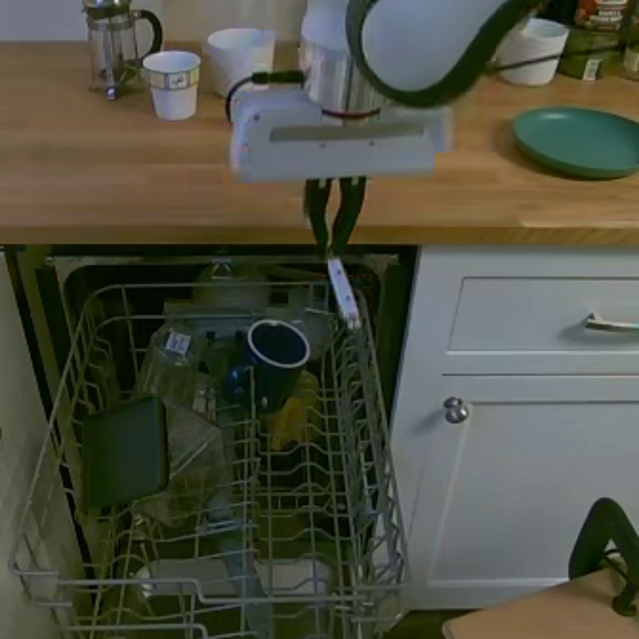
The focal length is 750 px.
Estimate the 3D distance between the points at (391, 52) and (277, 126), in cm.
18.7
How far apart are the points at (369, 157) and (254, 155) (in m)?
0.107
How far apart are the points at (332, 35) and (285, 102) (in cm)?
7.1
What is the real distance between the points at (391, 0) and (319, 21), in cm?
13.7
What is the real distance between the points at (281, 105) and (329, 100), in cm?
4.2
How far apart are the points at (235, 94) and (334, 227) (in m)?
0.179
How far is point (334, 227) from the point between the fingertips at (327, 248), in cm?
2.8
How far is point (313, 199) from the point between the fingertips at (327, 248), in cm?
7.3
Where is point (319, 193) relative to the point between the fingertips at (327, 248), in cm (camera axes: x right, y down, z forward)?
-1.3, -4.8, -5.9
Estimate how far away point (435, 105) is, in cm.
51.2
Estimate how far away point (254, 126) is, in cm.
65.1
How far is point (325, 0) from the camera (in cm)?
58.4
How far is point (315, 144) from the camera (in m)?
0.672
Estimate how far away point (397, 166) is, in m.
0.701
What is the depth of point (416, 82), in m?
0.491
